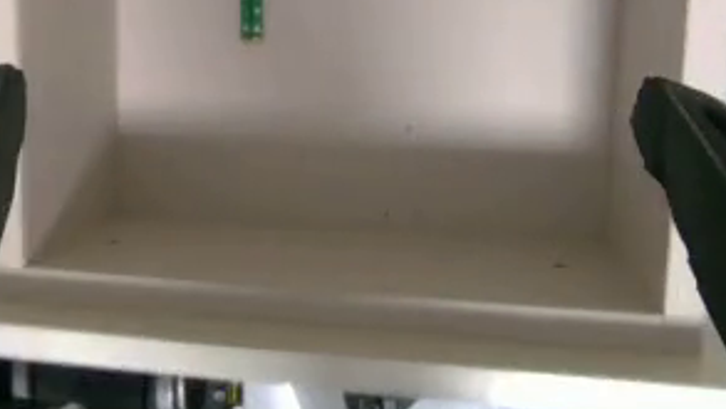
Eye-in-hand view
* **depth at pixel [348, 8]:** 50.6 centimetres
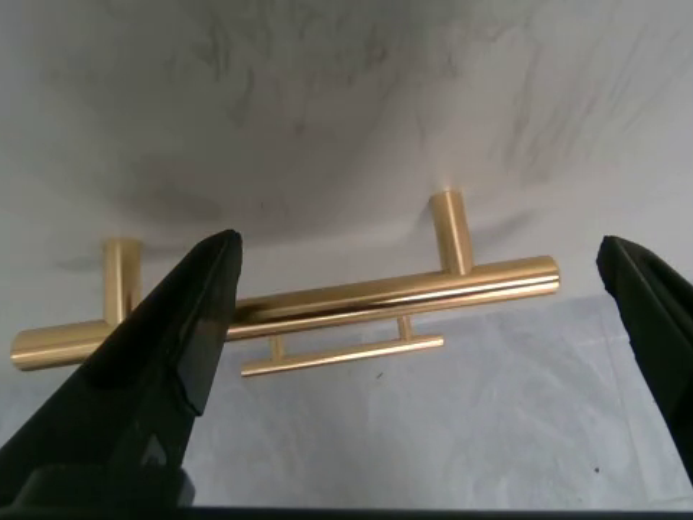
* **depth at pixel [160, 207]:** 15.7 centimetres
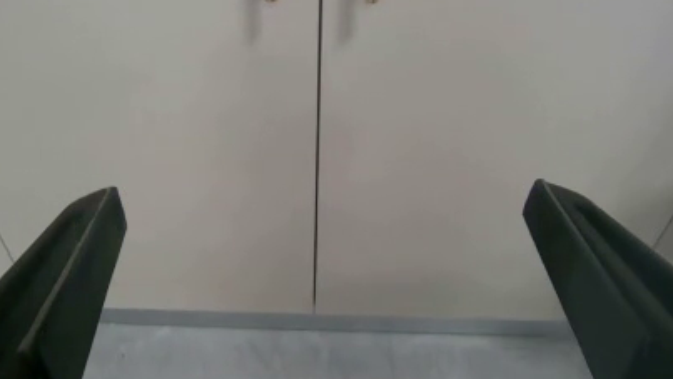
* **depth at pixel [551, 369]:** 79.2 centimetres
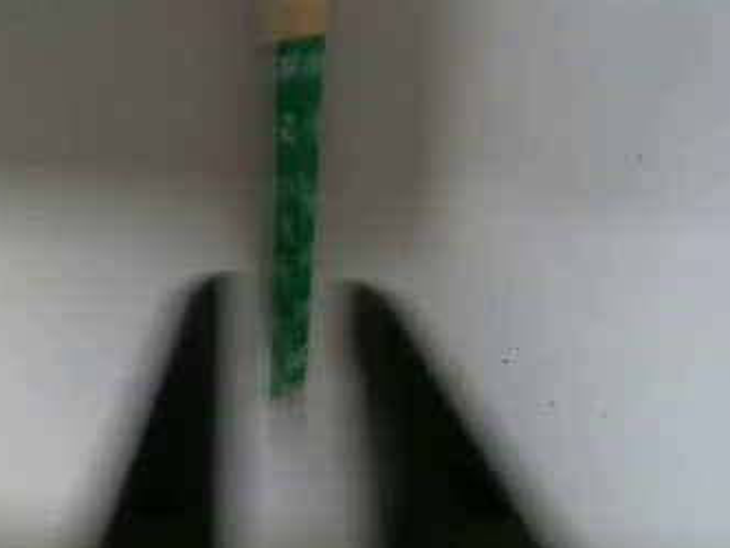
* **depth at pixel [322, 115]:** 14.7 centimetres
